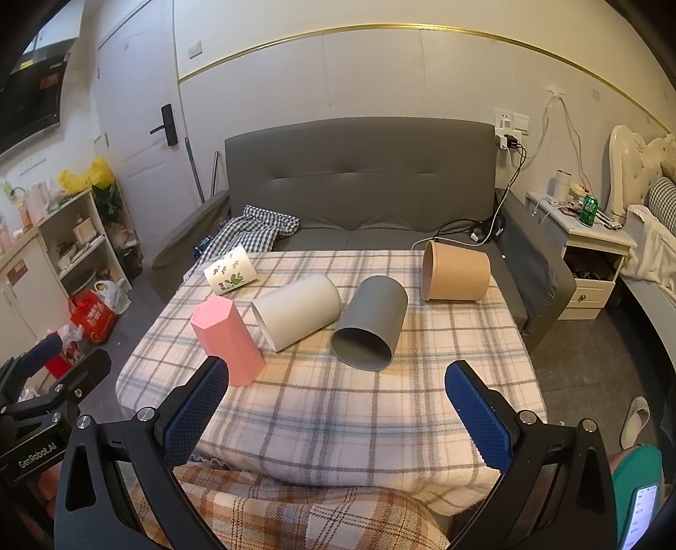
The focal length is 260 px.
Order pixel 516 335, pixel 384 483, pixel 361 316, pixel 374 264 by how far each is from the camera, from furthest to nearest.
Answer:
pixel 374 264 → pixel 516 335 → pixel 361 316 → pixel 384 483

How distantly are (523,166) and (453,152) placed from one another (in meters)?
0.397

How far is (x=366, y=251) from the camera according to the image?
0.504m

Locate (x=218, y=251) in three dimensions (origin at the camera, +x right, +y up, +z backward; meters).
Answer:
(-0.452, 0.122, -0.908)

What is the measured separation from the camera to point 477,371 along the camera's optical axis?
0.266m

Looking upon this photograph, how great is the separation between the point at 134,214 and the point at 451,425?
221.7 centimetres

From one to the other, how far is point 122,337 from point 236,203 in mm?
1015

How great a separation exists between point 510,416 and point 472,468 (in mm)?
190

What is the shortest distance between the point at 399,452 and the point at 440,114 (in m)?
1.110

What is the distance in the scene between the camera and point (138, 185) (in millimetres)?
1326

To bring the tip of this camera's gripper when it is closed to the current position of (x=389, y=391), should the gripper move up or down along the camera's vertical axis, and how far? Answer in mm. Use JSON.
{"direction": "down", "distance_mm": 81}

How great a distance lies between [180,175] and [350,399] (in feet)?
5.117

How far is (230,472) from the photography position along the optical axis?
20.8 cm

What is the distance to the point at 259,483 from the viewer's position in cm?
20.0

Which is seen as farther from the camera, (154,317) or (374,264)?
(154,317)

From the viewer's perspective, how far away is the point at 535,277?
1.919 ft

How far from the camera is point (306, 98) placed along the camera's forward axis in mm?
899

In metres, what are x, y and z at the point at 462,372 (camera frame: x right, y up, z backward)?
(0.049, -0.034, -0.089)

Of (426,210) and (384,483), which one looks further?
(426,210)

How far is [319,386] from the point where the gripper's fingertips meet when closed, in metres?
0.171

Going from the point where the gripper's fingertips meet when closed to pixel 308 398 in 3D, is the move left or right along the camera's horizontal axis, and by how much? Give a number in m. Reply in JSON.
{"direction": "left", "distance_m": 0.034}

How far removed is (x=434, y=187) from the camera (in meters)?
0.904

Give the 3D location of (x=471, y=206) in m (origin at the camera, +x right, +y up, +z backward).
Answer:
(0.525, 0.307, -0.898)

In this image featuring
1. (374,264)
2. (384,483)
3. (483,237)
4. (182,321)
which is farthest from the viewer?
(483,237)

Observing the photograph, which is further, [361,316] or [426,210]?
[426,210]

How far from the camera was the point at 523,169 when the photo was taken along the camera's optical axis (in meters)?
0.867

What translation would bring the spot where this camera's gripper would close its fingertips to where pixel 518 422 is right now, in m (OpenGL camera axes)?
(0.055, -0.006, 0.072)
